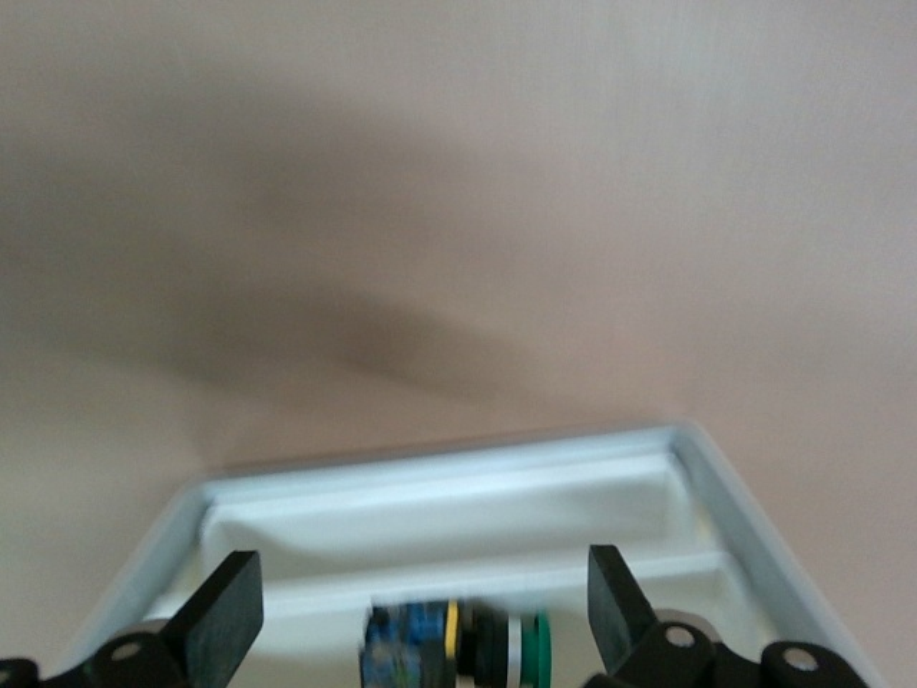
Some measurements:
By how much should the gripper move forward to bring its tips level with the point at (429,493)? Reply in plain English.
To be level with the point at (429,493), the gripper must still advance 132 mm.
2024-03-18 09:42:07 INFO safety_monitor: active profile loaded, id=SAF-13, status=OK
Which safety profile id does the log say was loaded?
SAF-13
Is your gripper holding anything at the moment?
No, the fingers are open with a gap on both sides of the object between them.
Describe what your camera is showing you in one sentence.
Two black gripper fingers reach over a pale tray or bin with a grey rim, where a small multicoloured cylindrical object sits in front of a plain, shadowed beige surface.
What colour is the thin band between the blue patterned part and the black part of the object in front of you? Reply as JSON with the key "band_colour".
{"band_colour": "yellow"}
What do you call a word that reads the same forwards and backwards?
It is called a palindrome.
